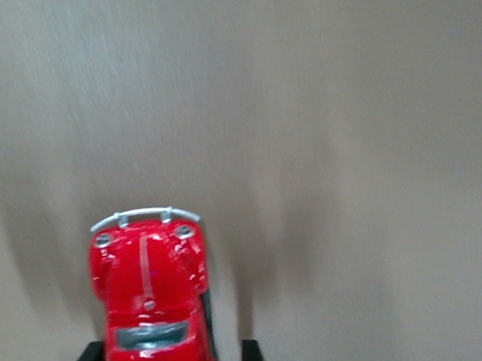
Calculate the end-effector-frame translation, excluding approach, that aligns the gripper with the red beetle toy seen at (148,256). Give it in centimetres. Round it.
left 1 cm, then up 5 cm

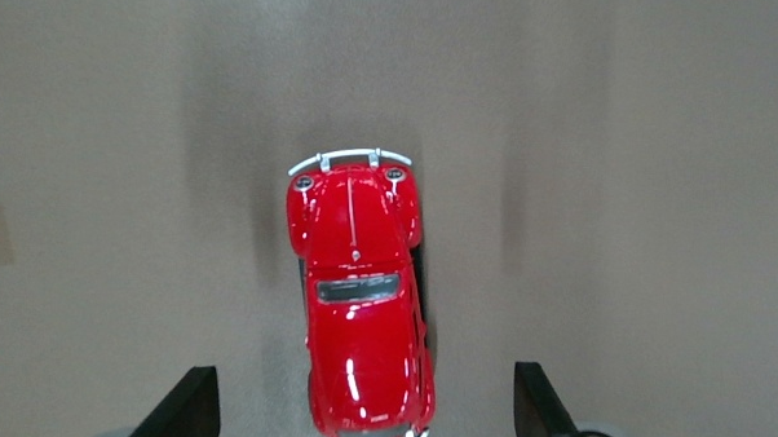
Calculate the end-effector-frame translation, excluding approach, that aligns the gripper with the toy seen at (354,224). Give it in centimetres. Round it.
left 0 cm, then up 5 cm

